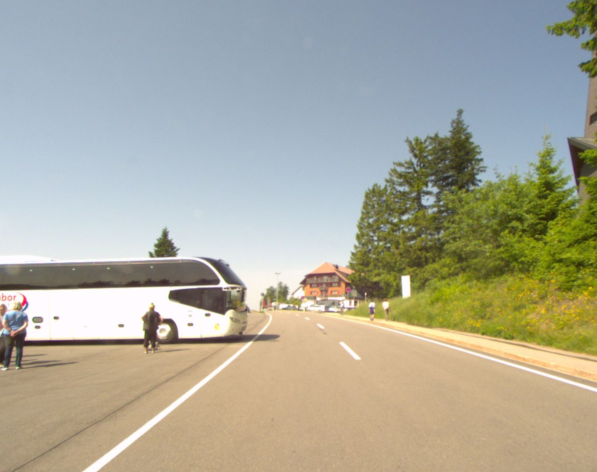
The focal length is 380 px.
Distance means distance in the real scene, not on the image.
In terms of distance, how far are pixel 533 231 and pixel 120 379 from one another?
19.7m

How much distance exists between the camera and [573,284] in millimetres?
13642

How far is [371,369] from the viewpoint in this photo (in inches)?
338

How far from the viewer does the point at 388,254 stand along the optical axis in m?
51.7

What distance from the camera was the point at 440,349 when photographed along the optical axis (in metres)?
11.7

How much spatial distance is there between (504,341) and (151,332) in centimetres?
1260

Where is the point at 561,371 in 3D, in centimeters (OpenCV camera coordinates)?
(551, 280, 729)

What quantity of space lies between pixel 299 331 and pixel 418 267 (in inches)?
1258

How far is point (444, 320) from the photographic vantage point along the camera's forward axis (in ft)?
65.2

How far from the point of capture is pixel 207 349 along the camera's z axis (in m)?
13.2

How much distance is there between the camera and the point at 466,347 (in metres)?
11.4

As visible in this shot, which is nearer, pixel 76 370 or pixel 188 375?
pixel 188 375

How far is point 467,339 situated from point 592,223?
6903mm

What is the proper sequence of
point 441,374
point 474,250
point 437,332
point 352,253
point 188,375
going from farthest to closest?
point 352,253 → point 474,250 → point 437,332 → point 188,375 → point 441,374

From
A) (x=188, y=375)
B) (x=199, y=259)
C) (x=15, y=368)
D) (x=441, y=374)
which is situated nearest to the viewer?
(x=441, y=374)

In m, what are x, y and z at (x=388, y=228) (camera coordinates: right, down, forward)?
(13.33, -0.91, 56.25)

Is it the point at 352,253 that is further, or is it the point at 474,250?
the point at 352,253

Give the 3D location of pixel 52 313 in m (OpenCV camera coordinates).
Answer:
(-9.51, 3.05, 14.65)

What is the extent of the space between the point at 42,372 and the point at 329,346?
8480 millimetres

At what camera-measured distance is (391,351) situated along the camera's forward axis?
37.8ft

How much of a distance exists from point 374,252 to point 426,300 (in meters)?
28.4

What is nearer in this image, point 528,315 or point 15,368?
point 15,368

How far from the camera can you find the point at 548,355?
10.2m
